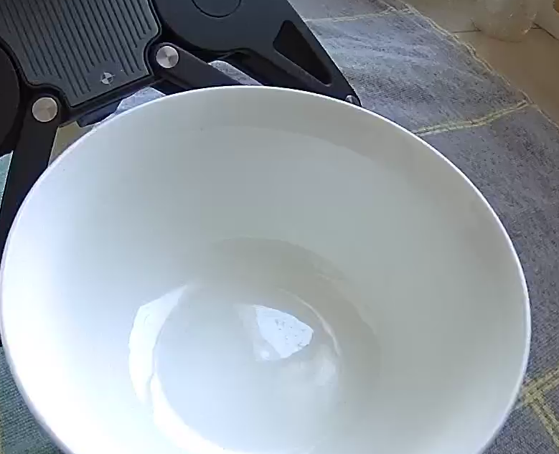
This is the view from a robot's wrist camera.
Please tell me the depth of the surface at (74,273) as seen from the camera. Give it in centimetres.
10.8 centimetres

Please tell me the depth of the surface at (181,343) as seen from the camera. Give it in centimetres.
12.7 centimetres

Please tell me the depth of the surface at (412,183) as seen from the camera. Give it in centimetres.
12.8 centimetres

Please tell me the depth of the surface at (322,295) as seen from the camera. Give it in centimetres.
13.8 centimetres

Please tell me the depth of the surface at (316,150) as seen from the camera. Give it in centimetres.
13.4 centimetres

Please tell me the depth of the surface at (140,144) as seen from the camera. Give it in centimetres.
12.1 centimetres

